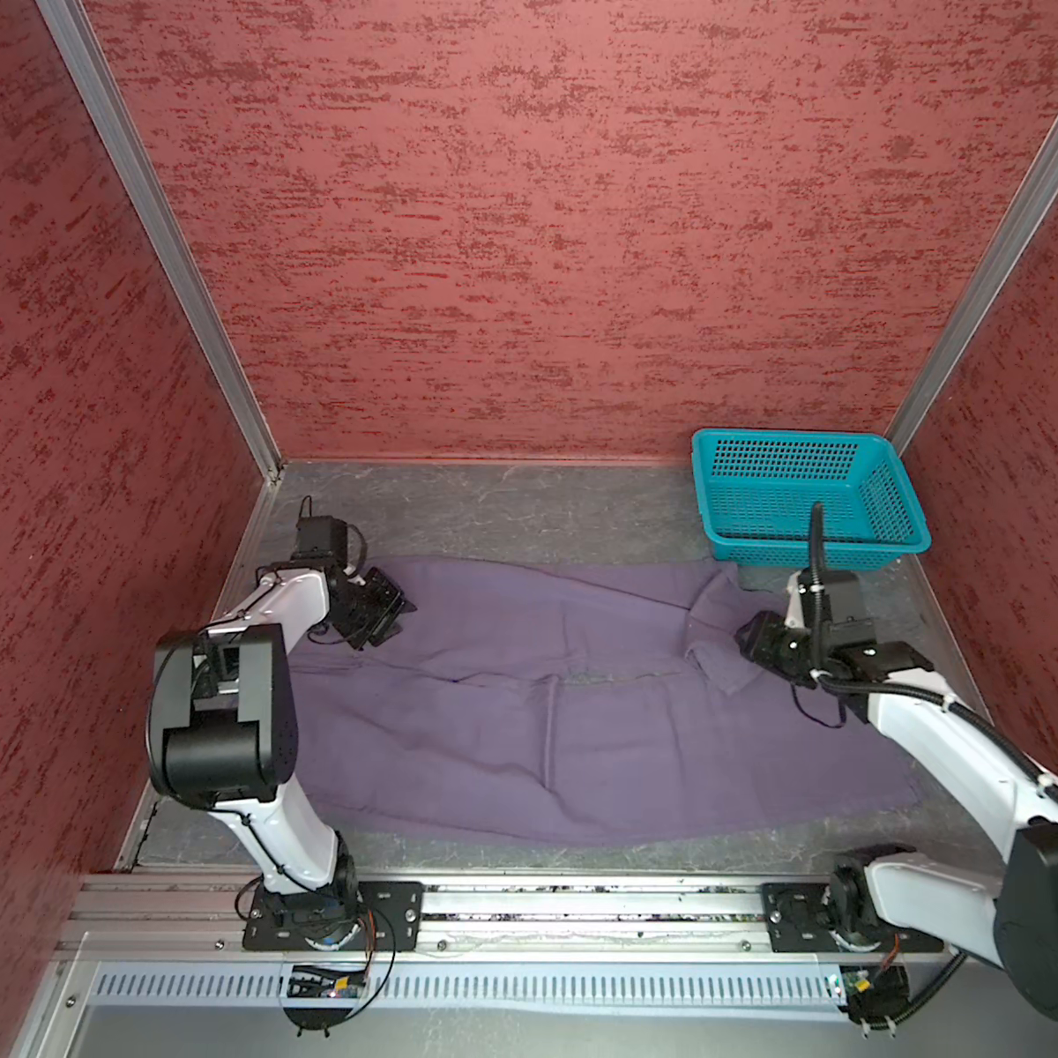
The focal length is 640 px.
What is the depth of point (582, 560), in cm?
110.4
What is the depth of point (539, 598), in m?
1.047
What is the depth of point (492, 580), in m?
1.059
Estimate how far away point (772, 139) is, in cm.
82.0
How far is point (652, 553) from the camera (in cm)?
110.7
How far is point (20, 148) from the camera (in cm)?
67.8
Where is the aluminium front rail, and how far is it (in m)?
(113, 916), 0.764 m
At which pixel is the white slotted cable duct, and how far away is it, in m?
(107, 985), 0.715 m
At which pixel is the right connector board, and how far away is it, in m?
(881, 993), 0.716 m
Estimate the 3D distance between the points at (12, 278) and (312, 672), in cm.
58.7
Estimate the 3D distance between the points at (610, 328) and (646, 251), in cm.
13.6
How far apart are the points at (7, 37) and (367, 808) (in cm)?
94.9
